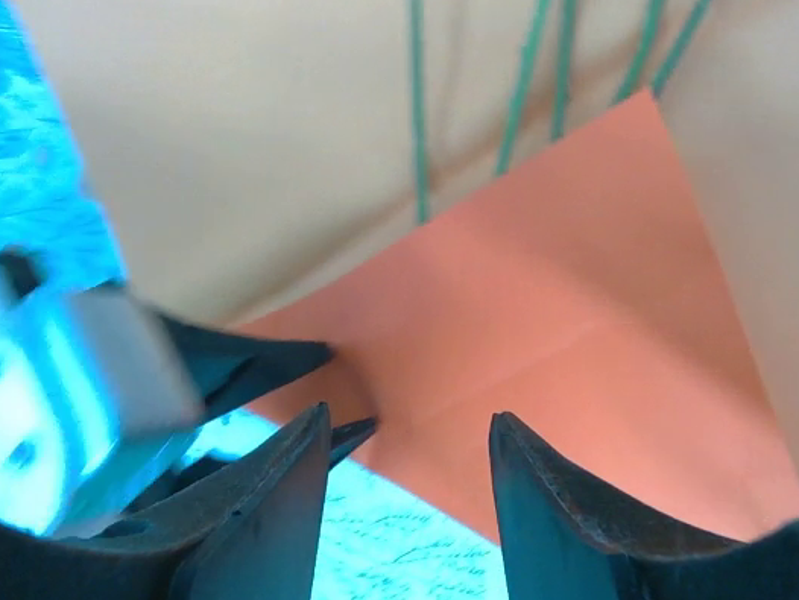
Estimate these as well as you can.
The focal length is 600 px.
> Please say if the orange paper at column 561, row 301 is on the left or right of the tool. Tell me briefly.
Right, as far as I can tell.
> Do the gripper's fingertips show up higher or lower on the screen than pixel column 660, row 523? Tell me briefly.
The gripper's fingertips are higher in the camera image.
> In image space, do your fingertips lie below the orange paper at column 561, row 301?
Yes.
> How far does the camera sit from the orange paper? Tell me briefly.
Roughly 24.3 centimeters from the viewpoint.
